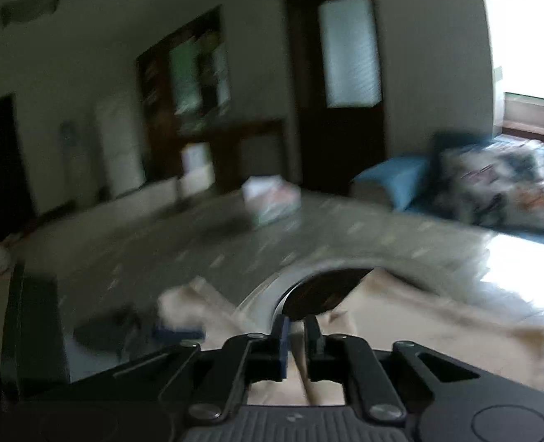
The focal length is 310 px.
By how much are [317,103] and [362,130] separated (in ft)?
1.810

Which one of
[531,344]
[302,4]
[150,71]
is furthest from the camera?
[150,71]

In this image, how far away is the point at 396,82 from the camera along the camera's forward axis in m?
1.869

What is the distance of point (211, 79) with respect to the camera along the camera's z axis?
128.66 inches

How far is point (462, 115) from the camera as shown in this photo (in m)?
1.621

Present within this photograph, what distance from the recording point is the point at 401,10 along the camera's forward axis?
5.268ft

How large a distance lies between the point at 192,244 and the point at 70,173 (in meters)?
4.215

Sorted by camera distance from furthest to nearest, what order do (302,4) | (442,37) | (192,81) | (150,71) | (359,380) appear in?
(150,71) → (192,81) → (302,4) → (442,37) → (359,380)

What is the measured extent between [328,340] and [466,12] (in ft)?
7.131

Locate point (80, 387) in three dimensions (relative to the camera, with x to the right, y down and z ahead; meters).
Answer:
(-0.047, 0.038, 0.055)

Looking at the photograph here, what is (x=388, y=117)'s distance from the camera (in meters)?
2.008

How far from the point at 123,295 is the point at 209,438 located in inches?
20.76

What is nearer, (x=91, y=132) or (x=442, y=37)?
(x=442, y=37)

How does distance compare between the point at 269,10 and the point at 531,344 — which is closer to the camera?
the point at 531,344

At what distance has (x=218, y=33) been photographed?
2917 millimetres

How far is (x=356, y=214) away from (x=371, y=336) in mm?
395

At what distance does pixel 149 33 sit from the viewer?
3596 mm

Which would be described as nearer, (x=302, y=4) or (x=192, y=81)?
(x=302, y=4)

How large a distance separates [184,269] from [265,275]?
0.163m

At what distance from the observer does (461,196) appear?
132.0 cm

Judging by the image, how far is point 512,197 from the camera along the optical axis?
1.166 meters

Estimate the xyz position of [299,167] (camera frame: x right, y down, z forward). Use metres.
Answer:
(0.245, -0.479, 2.731)

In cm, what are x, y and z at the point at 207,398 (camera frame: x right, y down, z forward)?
(-1.5, 3.9, 5.9)
